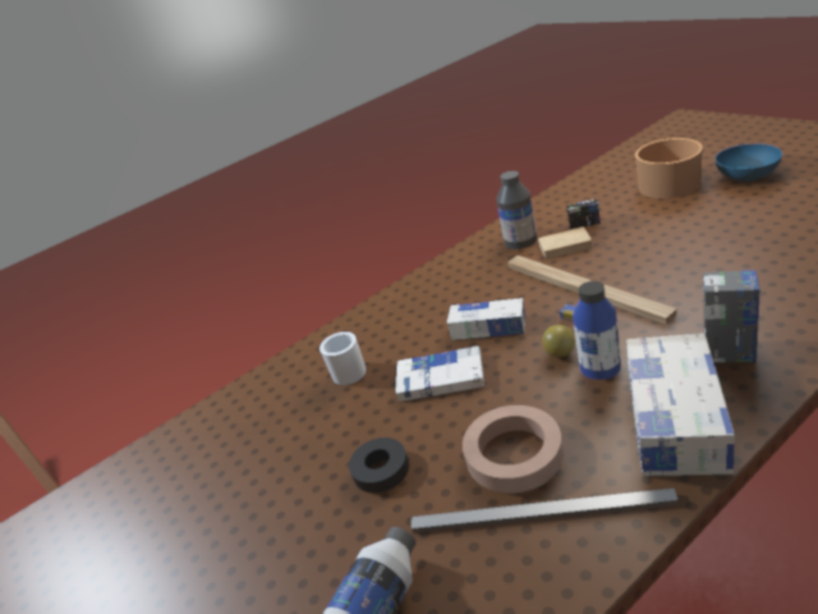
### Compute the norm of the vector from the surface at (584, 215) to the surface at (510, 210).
approximately 5.4in

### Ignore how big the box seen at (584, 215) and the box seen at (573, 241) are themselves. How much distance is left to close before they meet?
approximately 1.2in

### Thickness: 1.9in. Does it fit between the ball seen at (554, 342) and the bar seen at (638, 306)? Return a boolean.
true

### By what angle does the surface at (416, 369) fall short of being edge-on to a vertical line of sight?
approximately 90°

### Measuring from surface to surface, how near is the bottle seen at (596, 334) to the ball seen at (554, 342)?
approximately 0.5in

